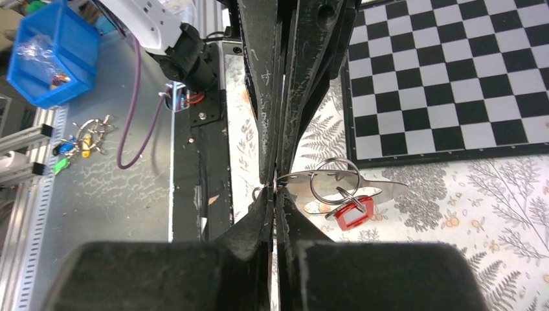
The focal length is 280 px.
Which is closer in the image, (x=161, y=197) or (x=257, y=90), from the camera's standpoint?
(x=257, y=90)

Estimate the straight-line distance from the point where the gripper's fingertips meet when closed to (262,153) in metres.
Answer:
0.024

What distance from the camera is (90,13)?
31.72 inches

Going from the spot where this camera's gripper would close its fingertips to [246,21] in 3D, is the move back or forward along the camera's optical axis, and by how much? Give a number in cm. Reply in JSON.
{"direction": "back", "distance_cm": 2.7}

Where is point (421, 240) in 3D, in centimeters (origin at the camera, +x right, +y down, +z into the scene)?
(19.6, 11.1, 37.9)

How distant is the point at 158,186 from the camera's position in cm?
55.1

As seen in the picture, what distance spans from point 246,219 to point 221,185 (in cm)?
42.0

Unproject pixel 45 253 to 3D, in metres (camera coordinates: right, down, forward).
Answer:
(-0.498, 0.202, 0.595)

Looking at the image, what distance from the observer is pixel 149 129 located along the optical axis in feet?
1.991

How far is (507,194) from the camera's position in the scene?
1.192 feet

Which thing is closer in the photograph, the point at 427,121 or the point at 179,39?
the point at 427,121

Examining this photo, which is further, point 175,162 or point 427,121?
point 175,162

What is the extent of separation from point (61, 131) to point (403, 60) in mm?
806

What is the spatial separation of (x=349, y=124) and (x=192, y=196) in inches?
12.13

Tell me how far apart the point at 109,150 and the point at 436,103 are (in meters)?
0.658

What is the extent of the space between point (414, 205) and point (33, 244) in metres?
0.779

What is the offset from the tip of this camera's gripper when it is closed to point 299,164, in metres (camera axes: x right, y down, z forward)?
(0.038, -0.008, 0.322)

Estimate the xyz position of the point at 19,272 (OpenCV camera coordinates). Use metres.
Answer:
(-0.559, 0.246, 0.601)

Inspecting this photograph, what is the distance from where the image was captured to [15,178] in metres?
0.686

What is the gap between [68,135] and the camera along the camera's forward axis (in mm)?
697

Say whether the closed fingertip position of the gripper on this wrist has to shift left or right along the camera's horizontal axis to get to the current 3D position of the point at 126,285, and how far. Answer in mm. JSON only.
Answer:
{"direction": "left", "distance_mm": 16}

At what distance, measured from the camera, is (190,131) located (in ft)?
1.866

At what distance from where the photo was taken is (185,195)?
52.3 cm

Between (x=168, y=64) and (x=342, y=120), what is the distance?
0.313 metres

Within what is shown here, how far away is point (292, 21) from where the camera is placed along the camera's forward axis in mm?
126

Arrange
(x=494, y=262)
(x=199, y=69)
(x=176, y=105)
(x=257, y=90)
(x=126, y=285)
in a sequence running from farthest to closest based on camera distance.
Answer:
(x=176, y=105) → (x=199, y=69) → (x=494, y=262) → (x=257, y=90) → (x=126, y=285)

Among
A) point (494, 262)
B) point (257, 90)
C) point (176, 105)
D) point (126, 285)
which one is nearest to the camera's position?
point (126, 285)
